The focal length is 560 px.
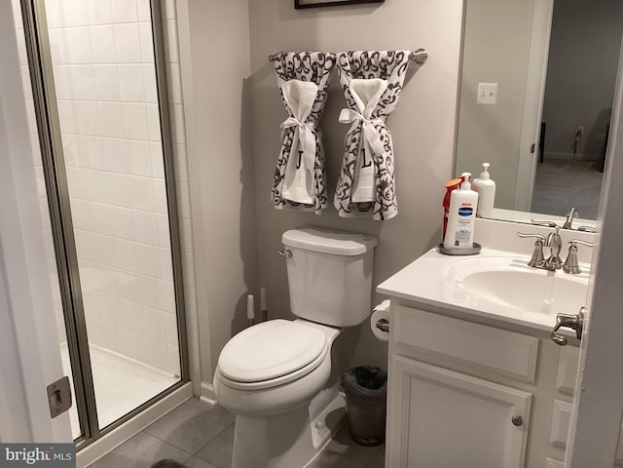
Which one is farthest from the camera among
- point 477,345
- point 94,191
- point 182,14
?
point 94,191

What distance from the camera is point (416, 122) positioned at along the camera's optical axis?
2.04 m

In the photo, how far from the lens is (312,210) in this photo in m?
2.25

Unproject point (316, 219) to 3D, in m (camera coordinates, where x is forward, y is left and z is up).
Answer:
(2.38, -0.02, 0.06)

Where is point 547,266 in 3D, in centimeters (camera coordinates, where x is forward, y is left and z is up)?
(174, -74, -10)

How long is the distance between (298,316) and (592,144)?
1273 mm

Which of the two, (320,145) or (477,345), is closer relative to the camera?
(477,345)

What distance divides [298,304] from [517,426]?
3.38ft

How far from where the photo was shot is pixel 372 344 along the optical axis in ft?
7.82

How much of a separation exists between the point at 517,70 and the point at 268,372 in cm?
129

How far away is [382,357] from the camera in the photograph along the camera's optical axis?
2.38 meters

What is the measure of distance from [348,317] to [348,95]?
857 millimetres

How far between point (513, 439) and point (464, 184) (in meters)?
0.80

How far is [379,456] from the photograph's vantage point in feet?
7.06

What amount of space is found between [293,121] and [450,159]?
0.61 m

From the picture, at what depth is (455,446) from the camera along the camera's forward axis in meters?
1.65

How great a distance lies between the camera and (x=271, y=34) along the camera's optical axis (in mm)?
2275

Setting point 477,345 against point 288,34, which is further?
point 288,34

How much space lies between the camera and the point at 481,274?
1762 mm

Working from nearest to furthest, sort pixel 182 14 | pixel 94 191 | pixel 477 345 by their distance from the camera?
pixel 477 345, pixel 182 14, pixel 94 191

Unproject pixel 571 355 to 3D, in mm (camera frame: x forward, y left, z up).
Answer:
(1378, -646, -301)

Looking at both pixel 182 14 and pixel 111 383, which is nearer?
pixel 182 14

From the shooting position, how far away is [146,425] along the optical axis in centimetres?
235
